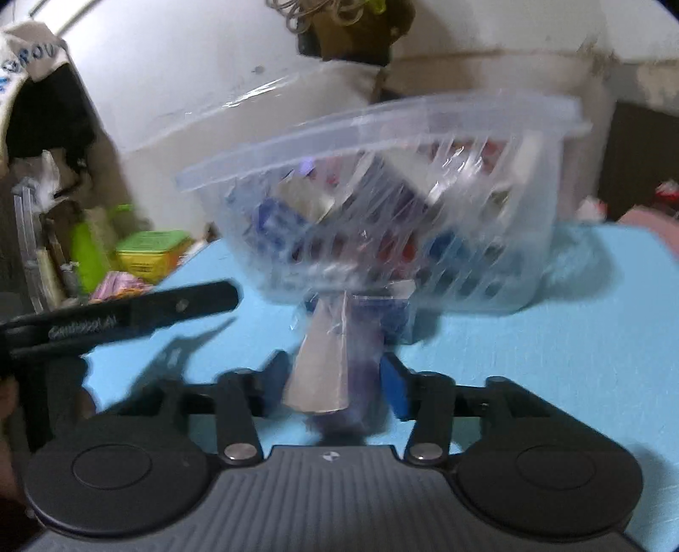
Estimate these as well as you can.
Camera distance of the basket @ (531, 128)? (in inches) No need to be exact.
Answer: 4 inches
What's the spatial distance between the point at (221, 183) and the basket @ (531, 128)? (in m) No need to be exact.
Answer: 0.18 meters
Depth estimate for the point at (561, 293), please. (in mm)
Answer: 177 millimeters
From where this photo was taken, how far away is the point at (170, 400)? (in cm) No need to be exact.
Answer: 7 centimeters
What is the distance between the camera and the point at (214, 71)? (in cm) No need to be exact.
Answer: 76 centimeters
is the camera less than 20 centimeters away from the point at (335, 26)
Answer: no
